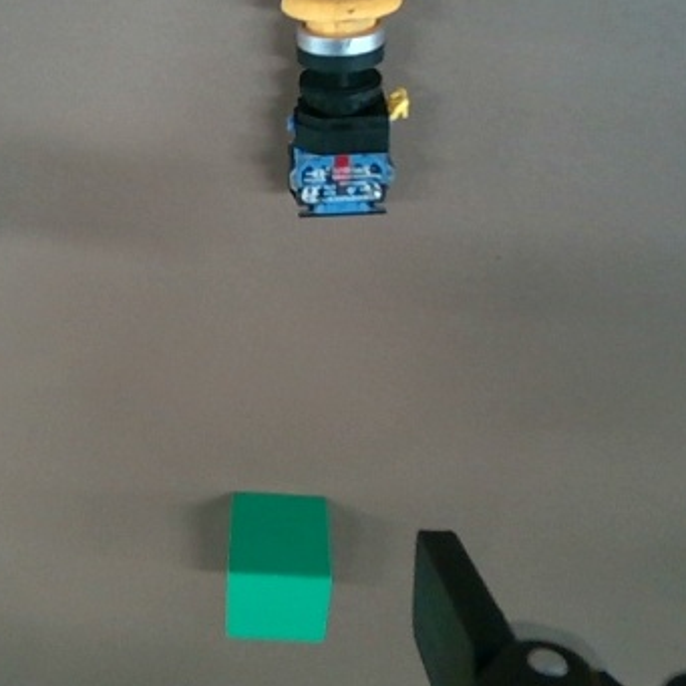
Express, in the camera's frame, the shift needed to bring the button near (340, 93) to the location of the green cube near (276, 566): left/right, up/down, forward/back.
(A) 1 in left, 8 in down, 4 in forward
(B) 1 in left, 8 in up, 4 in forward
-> (A)
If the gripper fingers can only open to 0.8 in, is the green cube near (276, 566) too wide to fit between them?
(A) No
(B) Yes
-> (B)
